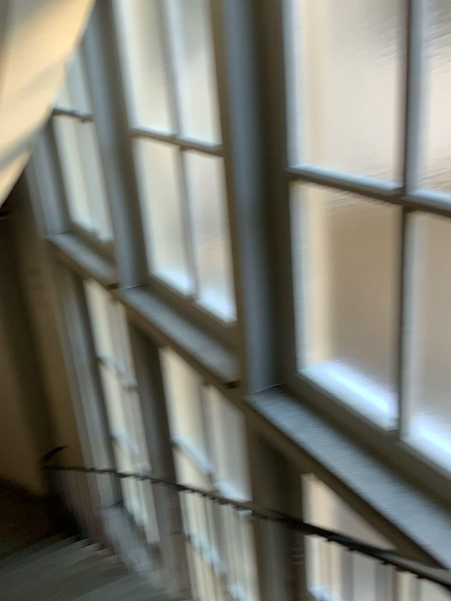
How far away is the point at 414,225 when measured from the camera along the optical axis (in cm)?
201

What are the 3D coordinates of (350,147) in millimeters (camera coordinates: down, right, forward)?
(-509, 416, 2305)

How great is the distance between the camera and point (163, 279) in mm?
4158

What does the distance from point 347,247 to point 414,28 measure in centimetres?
72

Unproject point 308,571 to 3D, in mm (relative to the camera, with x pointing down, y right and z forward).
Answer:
(1328, 407, 3319)

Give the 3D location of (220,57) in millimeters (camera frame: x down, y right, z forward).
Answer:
(-904, -16, 2583)

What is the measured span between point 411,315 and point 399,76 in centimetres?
72

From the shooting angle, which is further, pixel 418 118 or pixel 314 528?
pixel 314 528

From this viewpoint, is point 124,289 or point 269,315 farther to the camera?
point 124,289

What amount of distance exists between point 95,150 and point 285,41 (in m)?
1.84

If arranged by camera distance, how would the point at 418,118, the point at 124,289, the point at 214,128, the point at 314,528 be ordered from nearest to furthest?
the point at 418,118 < the point at 214,128 < the point at 314,528 < the point at 124,289

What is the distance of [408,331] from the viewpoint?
218 centimetres

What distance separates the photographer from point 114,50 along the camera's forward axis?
12.6 ft

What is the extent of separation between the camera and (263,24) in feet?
8.25

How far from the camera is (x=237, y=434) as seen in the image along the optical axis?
3.18 meters

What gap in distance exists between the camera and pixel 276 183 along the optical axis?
2.64 meters

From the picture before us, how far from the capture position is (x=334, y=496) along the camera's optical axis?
102 inches

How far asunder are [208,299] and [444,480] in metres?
1.96

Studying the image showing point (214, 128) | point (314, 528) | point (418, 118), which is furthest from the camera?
point (314, 528)

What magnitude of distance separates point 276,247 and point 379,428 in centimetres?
82

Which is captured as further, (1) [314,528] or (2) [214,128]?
(1) [314,528]

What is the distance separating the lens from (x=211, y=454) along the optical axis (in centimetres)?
397

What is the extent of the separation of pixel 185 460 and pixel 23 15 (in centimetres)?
296
